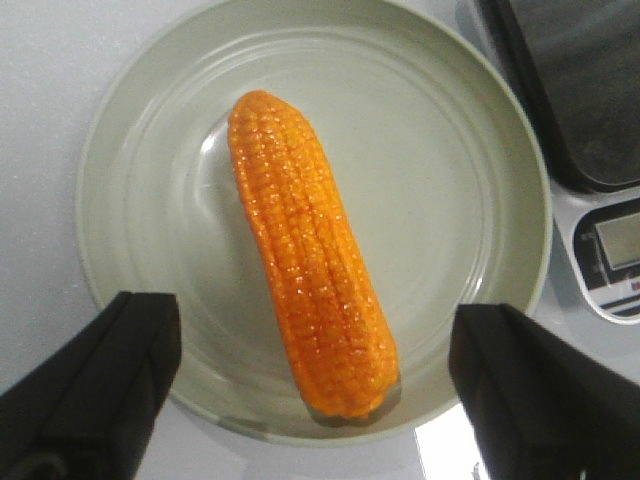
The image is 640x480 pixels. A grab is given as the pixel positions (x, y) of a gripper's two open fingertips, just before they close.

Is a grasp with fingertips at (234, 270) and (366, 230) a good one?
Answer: Yes

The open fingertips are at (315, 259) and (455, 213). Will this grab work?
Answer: No

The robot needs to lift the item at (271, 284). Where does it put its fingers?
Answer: [[234, 270], [366, 225]]

